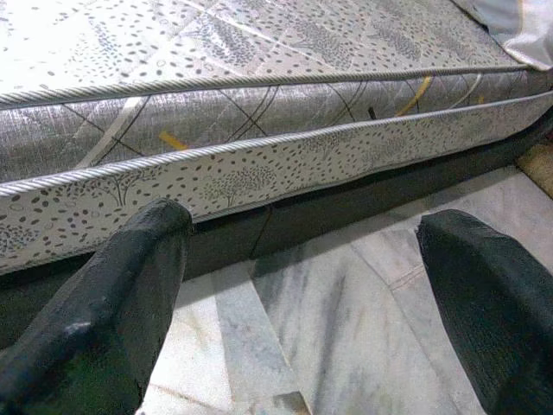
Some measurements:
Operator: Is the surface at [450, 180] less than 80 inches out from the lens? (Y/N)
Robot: Y.
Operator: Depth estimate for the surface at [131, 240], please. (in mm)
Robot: Around 70 millimeters.
